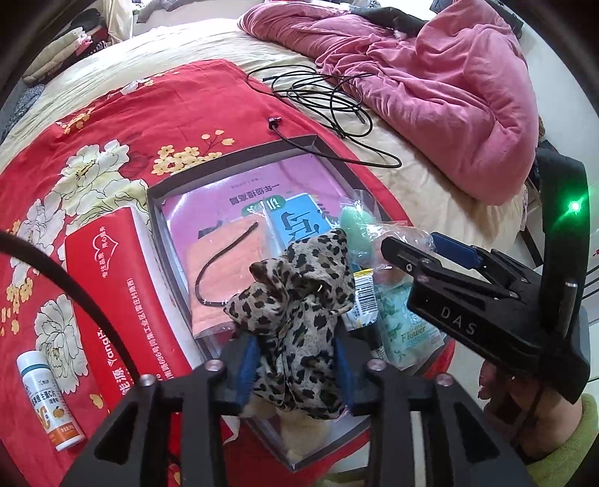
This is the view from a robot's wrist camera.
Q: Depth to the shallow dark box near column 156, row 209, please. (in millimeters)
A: 207 millimeters
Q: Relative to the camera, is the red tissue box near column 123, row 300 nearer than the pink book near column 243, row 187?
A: Yes
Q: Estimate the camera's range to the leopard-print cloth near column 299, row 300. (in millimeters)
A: 117 millimeters
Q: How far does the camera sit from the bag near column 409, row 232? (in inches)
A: 7.3 inches
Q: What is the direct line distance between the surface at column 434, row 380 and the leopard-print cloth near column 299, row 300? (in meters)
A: 0.075 meters
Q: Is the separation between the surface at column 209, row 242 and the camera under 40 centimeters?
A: Yes
